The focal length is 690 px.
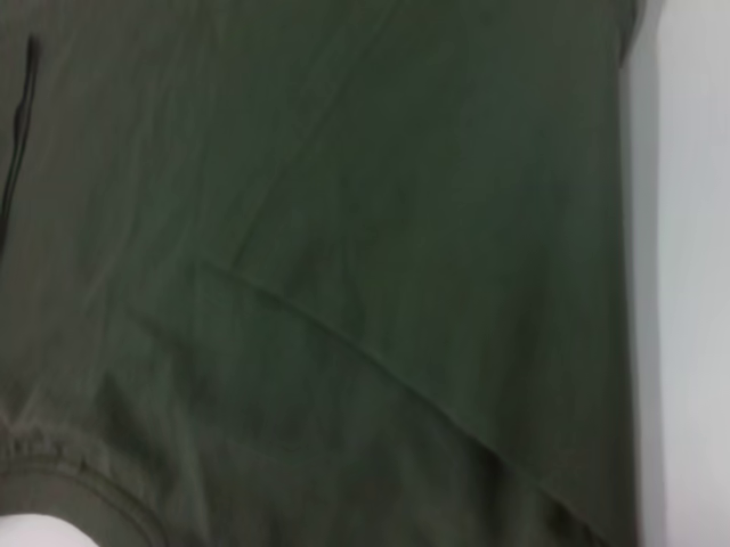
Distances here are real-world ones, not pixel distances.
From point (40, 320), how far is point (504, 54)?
270 mm

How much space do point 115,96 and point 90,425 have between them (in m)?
0.185

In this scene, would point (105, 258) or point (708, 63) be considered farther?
point (105, 258)

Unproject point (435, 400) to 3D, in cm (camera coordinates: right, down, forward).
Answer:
(2.2, 4.4, 24.0)

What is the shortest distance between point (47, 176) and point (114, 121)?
0.183 ft

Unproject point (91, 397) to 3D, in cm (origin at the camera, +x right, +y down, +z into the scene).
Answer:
(-13.2, 5.8, 32.9)

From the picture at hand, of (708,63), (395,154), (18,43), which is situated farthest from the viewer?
(18,43)

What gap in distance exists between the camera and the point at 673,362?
206mm

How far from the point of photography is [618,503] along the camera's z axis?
203mm

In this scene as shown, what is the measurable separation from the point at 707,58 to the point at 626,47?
0.089 feet

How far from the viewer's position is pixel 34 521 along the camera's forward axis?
13.01 inches

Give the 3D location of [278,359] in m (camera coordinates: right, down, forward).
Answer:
(-0.038, 0.035, 0.281)

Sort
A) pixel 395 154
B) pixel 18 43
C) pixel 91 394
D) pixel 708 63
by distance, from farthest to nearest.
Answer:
1. pixel 18 43
2. pixel 91 394
3. pixel 395 154
4. pixel 708 63

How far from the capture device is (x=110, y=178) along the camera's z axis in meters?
0.375

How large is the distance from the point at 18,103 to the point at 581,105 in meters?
0.358

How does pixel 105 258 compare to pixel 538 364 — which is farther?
pixel 105 258

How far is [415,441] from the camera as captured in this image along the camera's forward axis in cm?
24.0

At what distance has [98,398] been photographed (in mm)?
326

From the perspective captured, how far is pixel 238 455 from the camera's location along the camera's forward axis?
0.910 ft

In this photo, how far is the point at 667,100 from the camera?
0.751ft

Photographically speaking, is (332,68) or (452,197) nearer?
(452,197)

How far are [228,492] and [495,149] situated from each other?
0.169 meters

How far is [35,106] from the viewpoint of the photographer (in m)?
0.429
